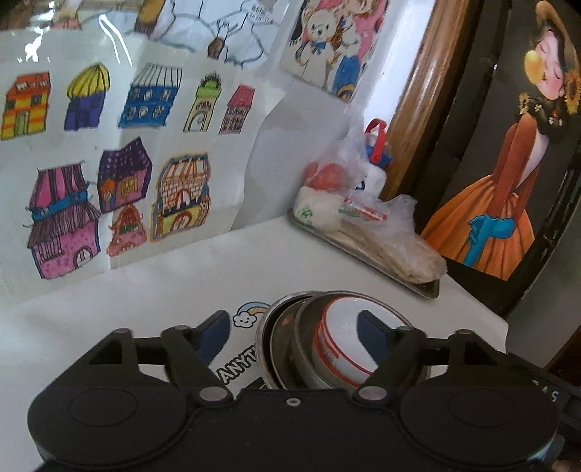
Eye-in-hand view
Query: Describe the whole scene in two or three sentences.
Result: A white surface holds a few nested round bowls, with a clear plastic bag of tan contents on a dark-edged tray behind them. Colourful cartoon houses decorate the white backdrop at the left, and a dark, ornately framed picture with a cartoon figure stands at the right. Black gripper fingers reach in from the bottom.
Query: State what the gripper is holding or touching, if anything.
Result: Its black fingers are at the nested bowls, but it isn't clear whether they are touching them.
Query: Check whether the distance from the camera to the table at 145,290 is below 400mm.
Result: Yep
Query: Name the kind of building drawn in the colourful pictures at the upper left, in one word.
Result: House
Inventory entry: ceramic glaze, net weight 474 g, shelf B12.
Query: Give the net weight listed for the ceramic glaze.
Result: The listed net weight is 474 g.
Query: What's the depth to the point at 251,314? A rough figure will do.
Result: 273mm
